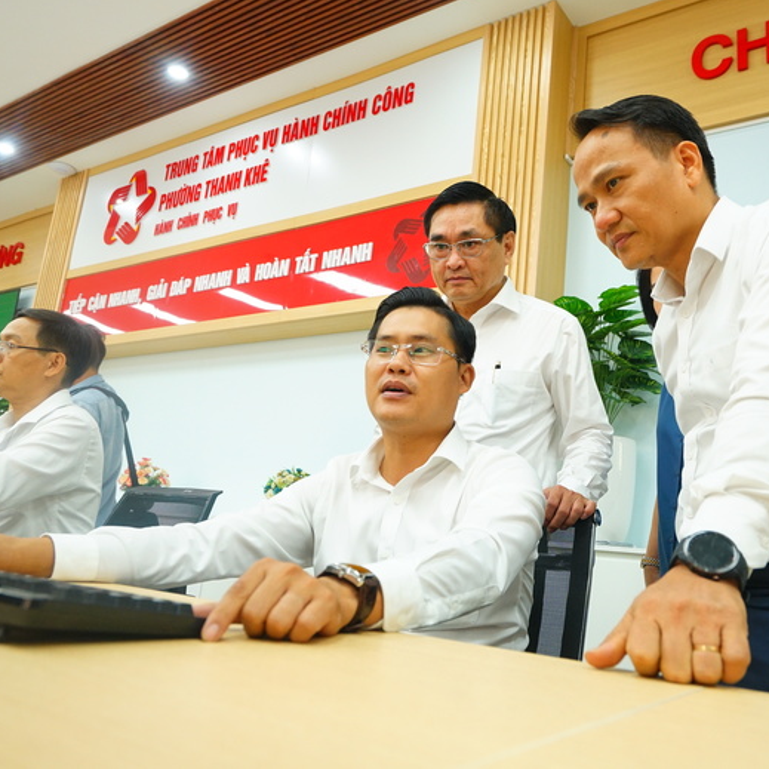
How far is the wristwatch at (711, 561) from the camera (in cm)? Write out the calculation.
Edges: (676, 545), (750, 572)
Physical size ~ 6.3 cm
Apparent size = sqrt((750 - 676)**2 + (572 - 545)**2) = 79 px
Focal length ~ 740 px
Depth = focal length * physical size / apparent size = 740 * 6.3 / 79 = 59.0 cm
